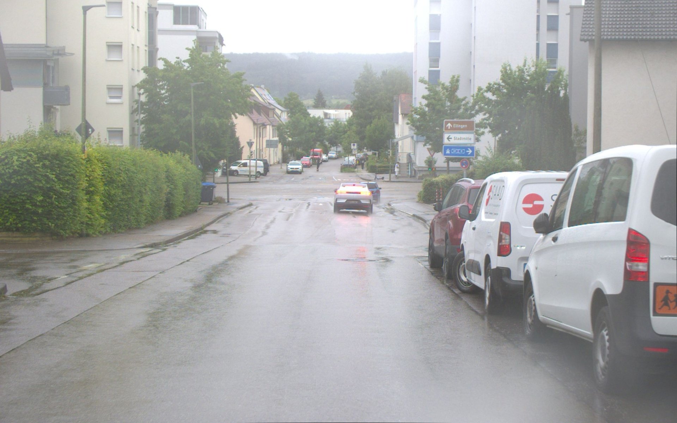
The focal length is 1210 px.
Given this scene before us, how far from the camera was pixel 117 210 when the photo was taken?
3447cm

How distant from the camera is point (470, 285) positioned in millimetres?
17777

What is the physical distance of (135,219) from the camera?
3685 cm

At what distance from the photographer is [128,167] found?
35.2 metres

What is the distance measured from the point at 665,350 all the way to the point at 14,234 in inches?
905

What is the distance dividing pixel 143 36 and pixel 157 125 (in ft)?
19.9

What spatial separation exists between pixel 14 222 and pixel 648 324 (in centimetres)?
2287

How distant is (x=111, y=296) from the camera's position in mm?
17128

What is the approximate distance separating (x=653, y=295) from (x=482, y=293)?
19.6 feet

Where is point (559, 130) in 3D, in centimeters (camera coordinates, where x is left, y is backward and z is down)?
(-918, -4977, -313)

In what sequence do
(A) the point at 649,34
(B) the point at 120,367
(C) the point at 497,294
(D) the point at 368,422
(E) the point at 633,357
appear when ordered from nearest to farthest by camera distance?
(D) the point at 368,422 < (E) the point at 633,357 < (B) the point at 120,367 < (C) the point at 497,294 < (A) the point at 649,34

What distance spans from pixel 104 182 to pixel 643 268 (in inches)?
1012

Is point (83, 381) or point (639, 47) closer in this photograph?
point (83, 381)

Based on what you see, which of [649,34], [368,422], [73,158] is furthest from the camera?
[649,34]

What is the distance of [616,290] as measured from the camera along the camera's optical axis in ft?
29.2

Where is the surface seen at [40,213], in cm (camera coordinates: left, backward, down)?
(718, -2933, 15)

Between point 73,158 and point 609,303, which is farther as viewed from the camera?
point 73,158

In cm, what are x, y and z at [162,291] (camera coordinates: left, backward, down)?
(252, -1748, 121)

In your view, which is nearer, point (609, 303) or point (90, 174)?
point (609, 303)

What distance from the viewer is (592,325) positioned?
990 cm

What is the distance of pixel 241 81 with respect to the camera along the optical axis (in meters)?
76.2

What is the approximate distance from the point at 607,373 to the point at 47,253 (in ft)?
73.6

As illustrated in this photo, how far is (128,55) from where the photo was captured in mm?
77446
